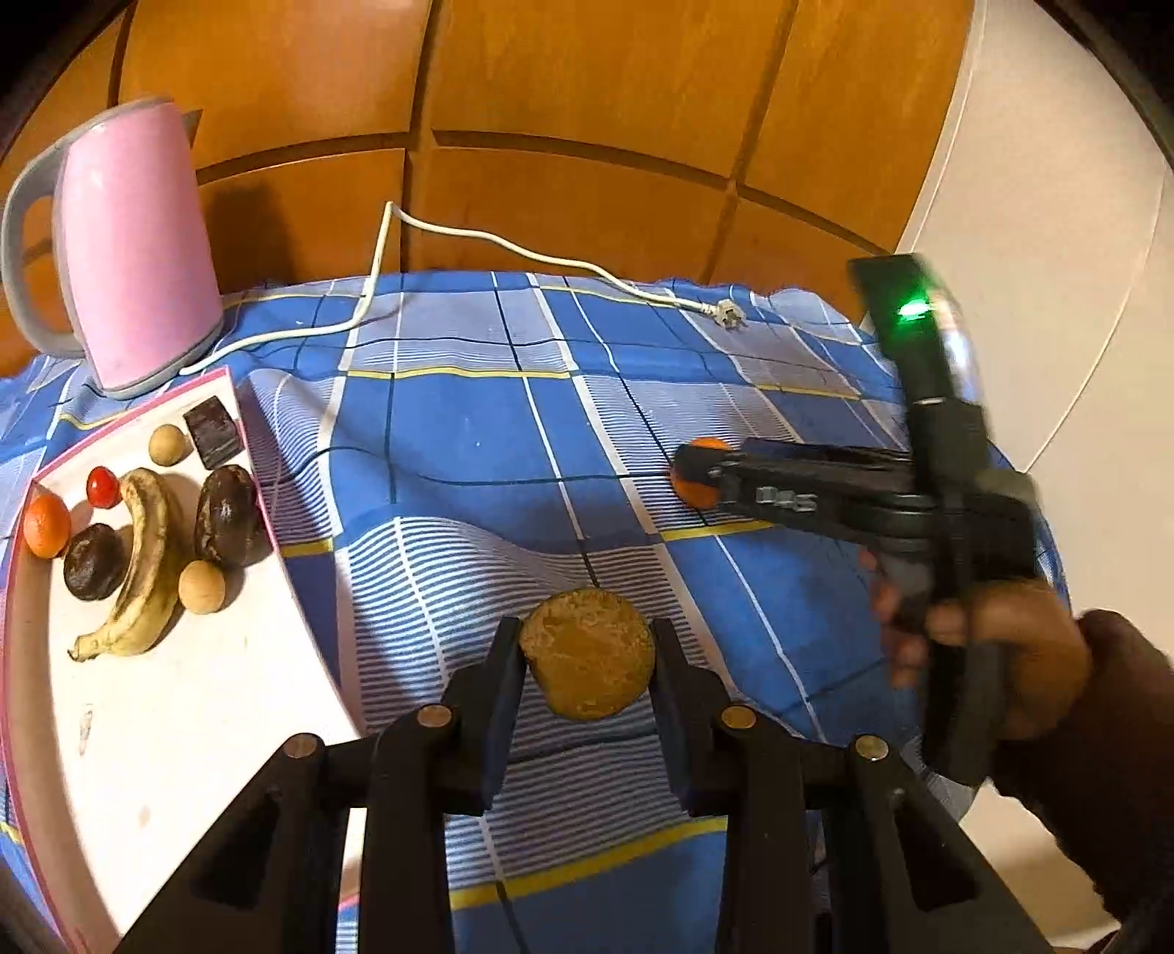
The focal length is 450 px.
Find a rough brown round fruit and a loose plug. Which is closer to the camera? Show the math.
Rough brown round fruit: at (588, 665), depth: about 9.9 cm
Loose plug: at (727, 314), depth: about 46.3 cm
Comparison: 9.9 < 46.3
Closer to the camera: rough brown round fruit
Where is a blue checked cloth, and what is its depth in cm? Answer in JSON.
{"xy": [456, 448], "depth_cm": 25.2}
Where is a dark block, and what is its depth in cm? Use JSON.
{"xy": [213, 431], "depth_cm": 18.1}
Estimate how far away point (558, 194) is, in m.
0.41
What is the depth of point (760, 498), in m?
0.15
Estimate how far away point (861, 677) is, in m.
0.19
